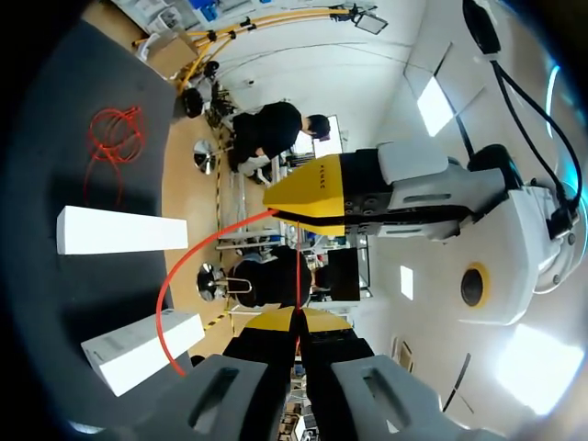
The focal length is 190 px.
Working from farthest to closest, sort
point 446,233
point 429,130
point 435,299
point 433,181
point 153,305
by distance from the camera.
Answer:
1. point 435,299
2. point 429,130
3. point 153,305
4. point 446,233
5. point 433,181

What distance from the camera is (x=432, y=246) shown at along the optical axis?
223.5cm

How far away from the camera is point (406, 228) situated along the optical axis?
11.2cm

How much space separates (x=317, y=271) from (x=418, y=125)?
96.25 inches

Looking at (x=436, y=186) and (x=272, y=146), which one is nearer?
(x=436, y=186)

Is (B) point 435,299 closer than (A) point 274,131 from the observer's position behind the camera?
No

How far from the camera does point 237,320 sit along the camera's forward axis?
82.48 inches

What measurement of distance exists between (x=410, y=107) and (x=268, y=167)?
8.174 ft

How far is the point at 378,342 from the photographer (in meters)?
4.142

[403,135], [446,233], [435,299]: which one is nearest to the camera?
[446,233]

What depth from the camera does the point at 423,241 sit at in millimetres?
2537

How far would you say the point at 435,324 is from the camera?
78.36 inches

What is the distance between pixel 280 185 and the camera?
4.14 inches

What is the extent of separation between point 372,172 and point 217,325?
210.1 cm

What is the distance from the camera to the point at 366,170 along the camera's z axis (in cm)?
8.2

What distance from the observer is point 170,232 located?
32.0cm

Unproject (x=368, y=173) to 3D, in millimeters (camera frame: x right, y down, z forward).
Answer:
(32, -23, 81)

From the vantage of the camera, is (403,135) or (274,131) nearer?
(274,131)

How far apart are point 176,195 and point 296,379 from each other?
379.6 centimetres

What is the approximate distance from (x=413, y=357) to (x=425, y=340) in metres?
0.680

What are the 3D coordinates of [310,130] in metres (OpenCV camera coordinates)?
(0.095, -0.803, 1.508)

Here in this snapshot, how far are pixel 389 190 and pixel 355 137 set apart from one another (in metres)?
4.878

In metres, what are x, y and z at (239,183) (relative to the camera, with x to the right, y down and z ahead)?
(-0.770, -0.535, 2.390)
